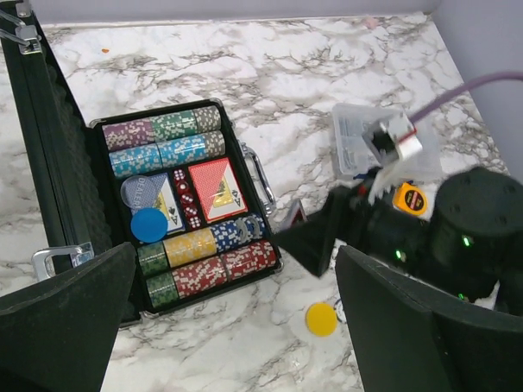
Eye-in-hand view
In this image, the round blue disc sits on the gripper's left.
